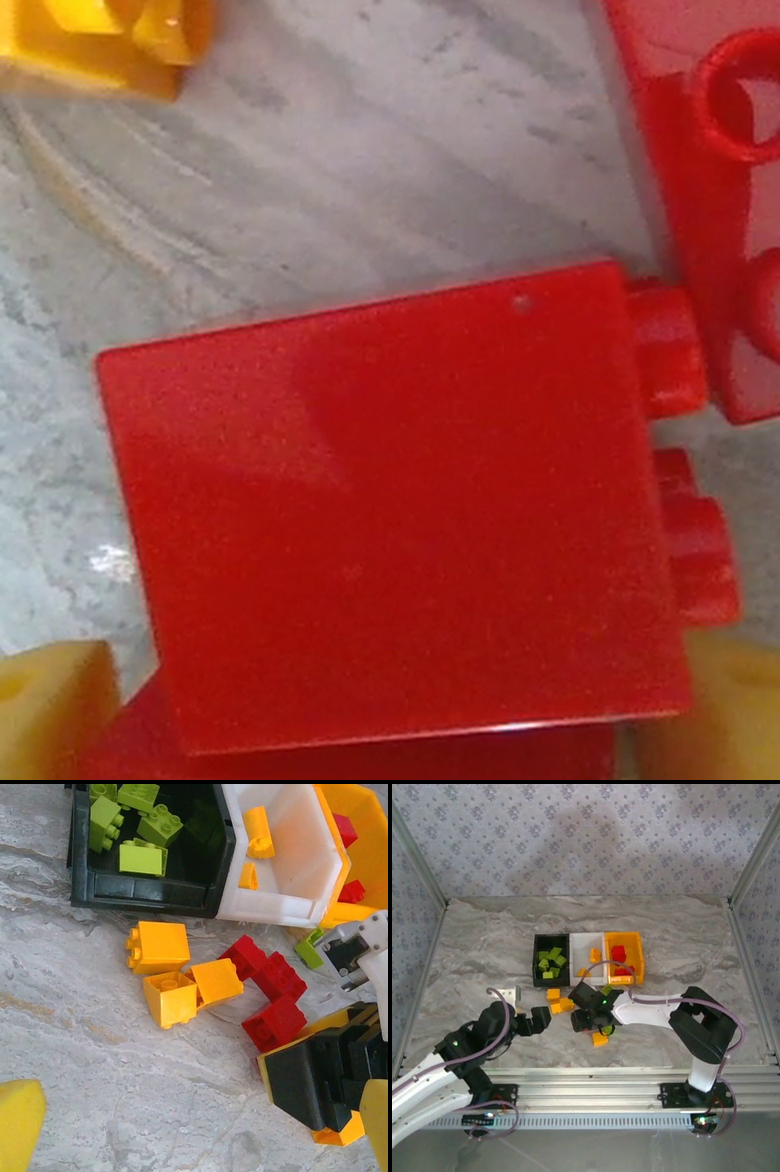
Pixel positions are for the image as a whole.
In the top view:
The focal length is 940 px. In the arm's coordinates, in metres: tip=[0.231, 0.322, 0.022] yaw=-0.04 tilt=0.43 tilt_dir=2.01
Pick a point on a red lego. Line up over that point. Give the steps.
Red lego: pixel (399, 505)
Where the gripper would land: (376, 680)
Gap right in the picture ≈ 0.008 m
Gap up in the picture ≈ 0.024 m
Picture right, in the arm's axes = (cos(yaw), sin(yaw)) = (cos(-0.04), sin(-0.04)) = (0.999, -0.040)
Picture up, in the arm's axes = (-sin(yaw), cos(yaw)) = (0.040, 0.999)
Move = gap right · picture right + gap up · picture up = 0.008 · (0.999, -0.040) + 0.024 · (0.040, 0.999) = (0.009, 0.024) m
Target = tip + move = (0.231, 0.322) + (0.009, 0.024) = (0.240, 0.346) m
Distance to move = √(0.009² + 0.024²) = 0.026 m
Lined up already (within 0.02 m)? 0.026 ≥ 0.02, so no
